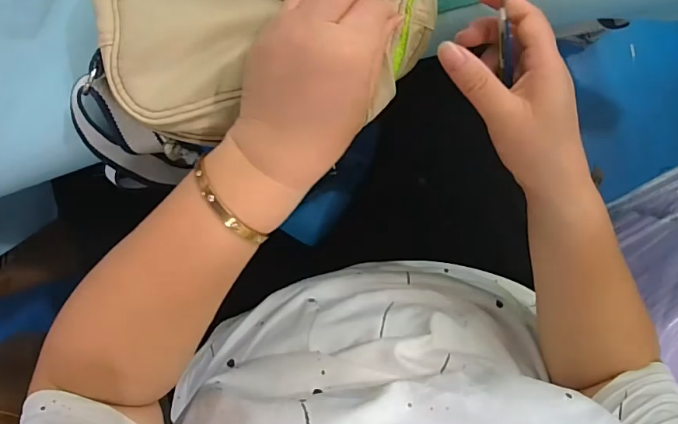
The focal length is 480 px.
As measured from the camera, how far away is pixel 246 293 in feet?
1.87

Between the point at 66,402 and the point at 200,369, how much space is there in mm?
199

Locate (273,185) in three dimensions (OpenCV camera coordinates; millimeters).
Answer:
(-34, -14, 245)

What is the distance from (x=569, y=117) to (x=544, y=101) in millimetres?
22

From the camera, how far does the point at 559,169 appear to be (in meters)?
0.26

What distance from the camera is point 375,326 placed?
1.191 ft

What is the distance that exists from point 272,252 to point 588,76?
892 mm

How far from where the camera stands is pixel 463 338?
36.1 centimetres

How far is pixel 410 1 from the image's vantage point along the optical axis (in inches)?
10.98

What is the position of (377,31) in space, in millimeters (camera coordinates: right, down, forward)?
(19, -92, 229)

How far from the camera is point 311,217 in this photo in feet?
1.91

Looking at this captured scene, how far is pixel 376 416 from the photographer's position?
244 millimetres

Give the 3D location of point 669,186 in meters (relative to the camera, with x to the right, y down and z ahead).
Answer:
(0.766, -0.050, 0.912)

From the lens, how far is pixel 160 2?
25.5cm

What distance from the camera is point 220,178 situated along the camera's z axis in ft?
0.80

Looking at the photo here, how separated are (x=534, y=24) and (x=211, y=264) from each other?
23.7 cm
